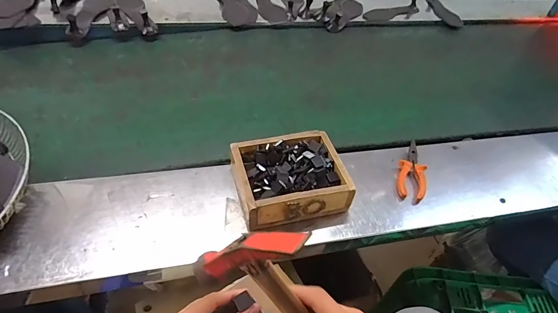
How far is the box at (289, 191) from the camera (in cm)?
58.3
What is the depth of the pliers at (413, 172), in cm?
65.4
